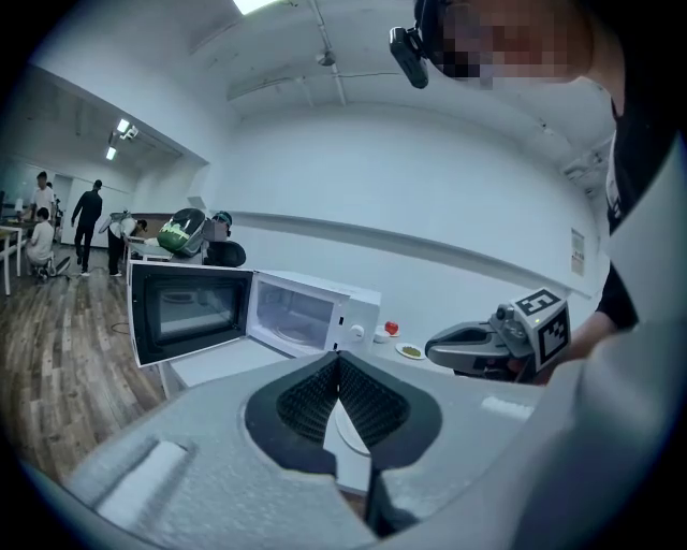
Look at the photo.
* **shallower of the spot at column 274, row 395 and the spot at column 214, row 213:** The spot at column 274, row 395.
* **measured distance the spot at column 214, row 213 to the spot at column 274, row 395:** 8.7 feet.
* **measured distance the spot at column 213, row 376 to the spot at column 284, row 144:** 7.4 feet.
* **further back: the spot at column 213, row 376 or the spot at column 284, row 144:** The spot at column 284, row 144.
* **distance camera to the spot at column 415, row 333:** 4.6 feet.
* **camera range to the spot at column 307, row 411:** 0.2 feet.
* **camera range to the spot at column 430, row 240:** 4.2 feet.
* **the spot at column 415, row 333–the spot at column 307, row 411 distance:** 5.3 feet.
